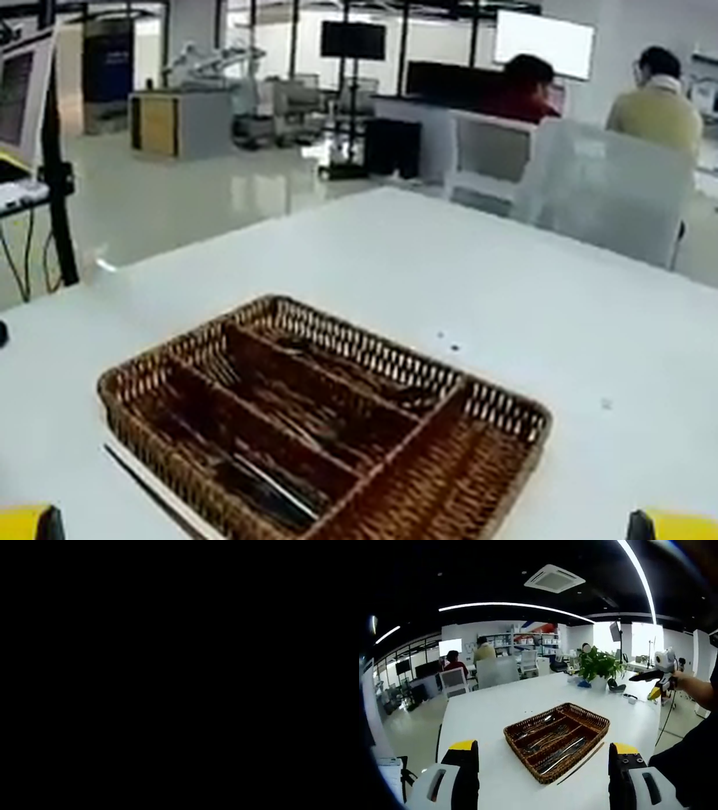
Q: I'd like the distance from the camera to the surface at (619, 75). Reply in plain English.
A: From the lens, the surface at (619, 75) is about 172.8 inches away.
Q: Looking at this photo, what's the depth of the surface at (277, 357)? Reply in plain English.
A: The surface at (277, 357) sits 19.3 inches from the camera.
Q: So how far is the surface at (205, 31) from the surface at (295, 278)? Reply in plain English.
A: Straight-line distance, the surface at (205, 31) to the surface at (295, 278): 252.9 inches.
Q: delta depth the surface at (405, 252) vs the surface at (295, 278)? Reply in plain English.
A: Relative to the surface at (295, 278), the surface at (405, 252) is further back by 5.0 inches.
